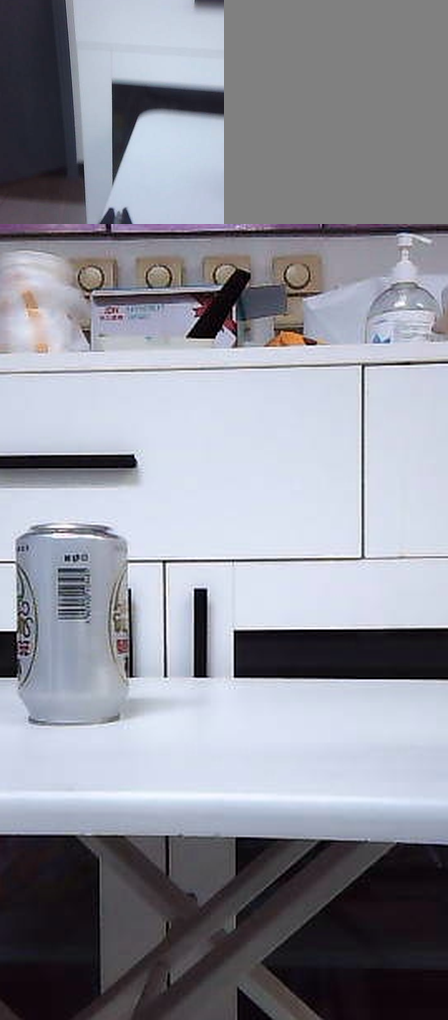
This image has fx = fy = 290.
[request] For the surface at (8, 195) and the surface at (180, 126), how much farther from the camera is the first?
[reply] By about 1.03 m.
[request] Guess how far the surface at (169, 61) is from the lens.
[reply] I'd say 0.57 m.
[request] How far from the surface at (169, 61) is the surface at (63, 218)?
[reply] Close to 1.08 m.
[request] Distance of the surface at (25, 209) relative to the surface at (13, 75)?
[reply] I'd say 0.64 m.
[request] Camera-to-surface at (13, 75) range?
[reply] The depth is 1.33 m.
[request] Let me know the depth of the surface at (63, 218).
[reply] About 1.40 m.
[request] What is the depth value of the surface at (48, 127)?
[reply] About 1.50 m from the camera.
